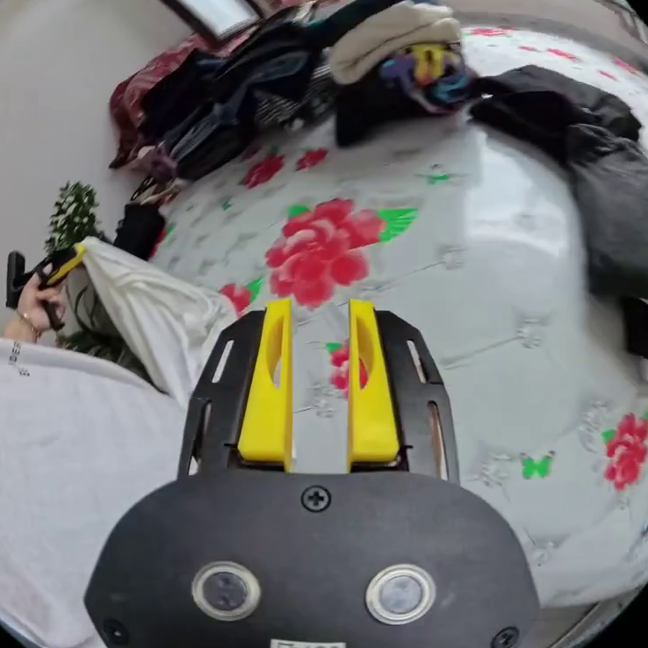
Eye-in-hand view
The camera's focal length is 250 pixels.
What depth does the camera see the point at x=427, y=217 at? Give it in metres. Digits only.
0.307
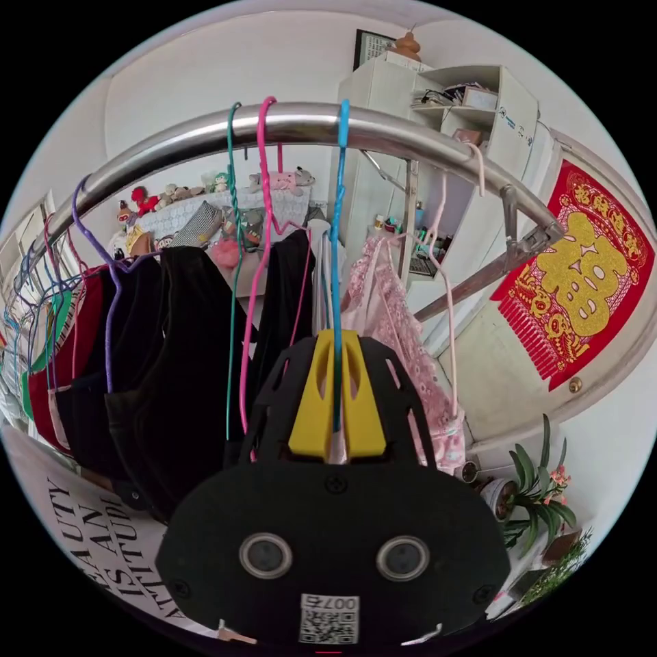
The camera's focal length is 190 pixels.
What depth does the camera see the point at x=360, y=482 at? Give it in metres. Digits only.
0.044
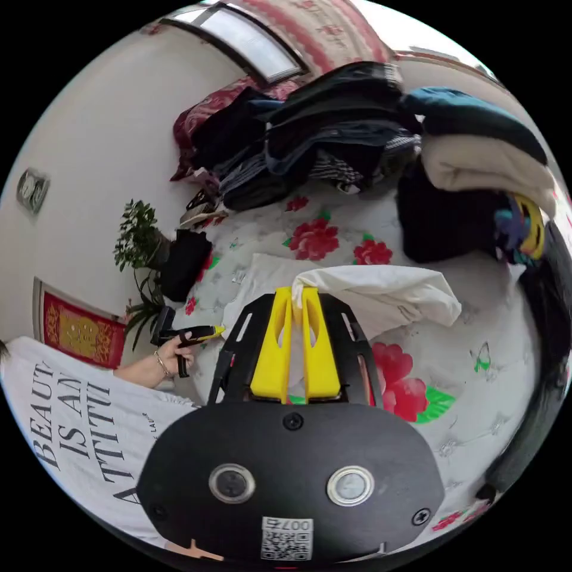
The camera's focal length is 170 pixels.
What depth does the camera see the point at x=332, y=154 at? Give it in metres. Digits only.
0.283
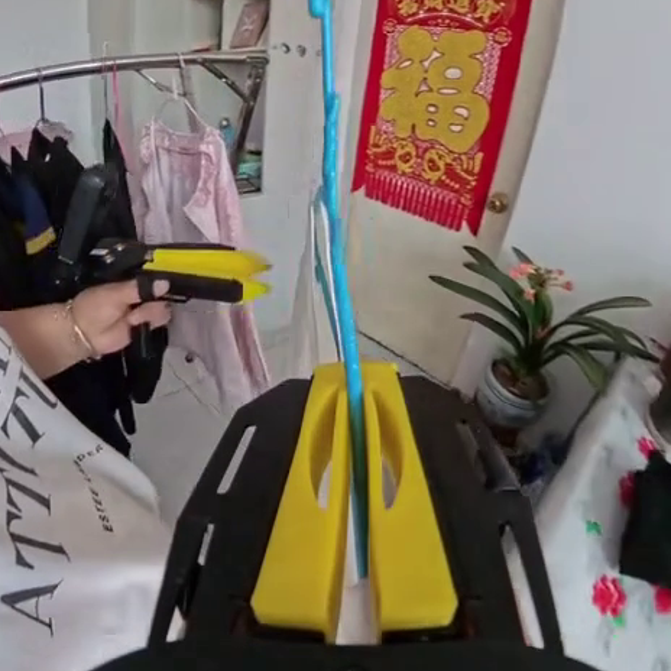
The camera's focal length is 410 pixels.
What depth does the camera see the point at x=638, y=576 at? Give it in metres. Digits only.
0.496
